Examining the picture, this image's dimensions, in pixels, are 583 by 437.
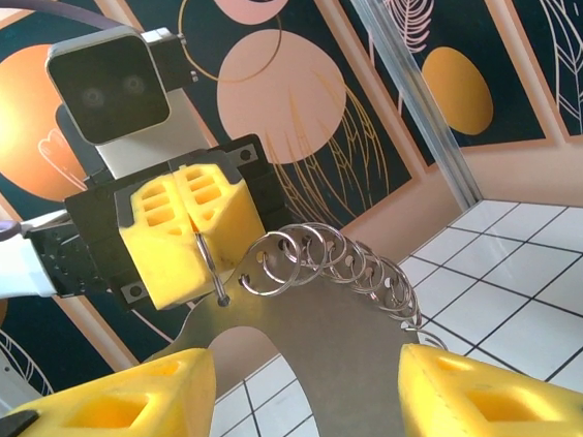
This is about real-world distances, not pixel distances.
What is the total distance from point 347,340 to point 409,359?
0.182 feet

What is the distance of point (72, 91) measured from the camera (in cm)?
17.2

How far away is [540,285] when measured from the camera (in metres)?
0.54

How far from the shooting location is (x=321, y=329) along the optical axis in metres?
0.14

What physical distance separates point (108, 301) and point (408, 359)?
751mm

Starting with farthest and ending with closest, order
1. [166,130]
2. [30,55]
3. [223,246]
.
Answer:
[30,55]
[166,130]
[223,246]

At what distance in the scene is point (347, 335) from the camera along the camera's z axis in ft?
0.45

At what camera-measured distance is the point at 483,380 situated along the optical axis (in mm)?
71

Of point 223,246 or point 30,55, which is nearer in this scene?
point 223,246

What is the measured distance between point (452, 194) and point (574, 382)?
553 mm

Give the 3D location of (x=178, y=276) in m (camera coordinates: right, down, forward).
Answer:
(-0.039, 0.020, 0.140)

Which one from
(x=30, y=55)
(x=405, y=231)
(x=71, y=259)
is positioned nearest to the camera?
(x=71, y=259)

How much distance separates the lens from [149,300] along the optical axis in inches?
8.44

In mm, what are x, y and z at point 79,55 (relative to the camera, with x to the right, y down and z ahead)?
(-87, -67, 167)

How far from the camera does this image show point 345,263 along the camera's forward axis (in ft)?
0.45

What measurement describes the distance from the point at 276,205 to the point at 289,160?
0.59m

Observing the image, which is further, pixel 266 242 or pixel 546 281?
pixel 546 281

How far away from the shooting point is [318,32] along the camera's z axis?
791 mm

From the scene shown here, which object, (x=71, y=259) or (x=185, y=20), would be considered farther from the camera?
(x=185, y=20)

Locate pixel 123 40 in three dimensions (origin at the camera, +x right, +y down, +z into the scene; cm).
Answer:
(-7.1, -7.5, 17.2)

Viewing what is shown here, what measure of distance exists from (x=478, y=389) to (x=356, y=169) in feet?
2.58

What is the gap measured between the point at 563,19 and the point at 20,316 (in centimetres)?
94.4

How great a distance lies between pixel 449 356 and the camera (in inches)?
3.21
